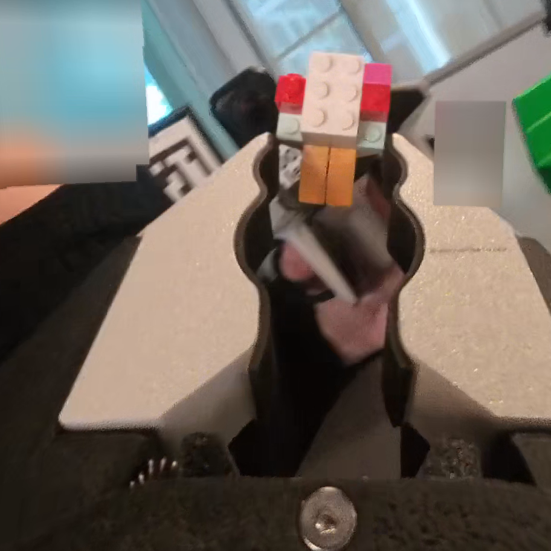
Less than 100 mm from the camera: is that where the surface at (135, 301) is? Reply YES or NO. -> YES
What's the distance to the surface at (522, 50) from the camera position? -> ~2441 mm
the camera and the surface at (439, 322) less than 30 mm apart? Reply YES or NO. -> NO
Between the surface at (385, 185) and the surface at (522, 50), how far is it? -> ~2976 mm
Compute the depth of the surface at (125, 362) in camera coordinates. -> ~77 mm
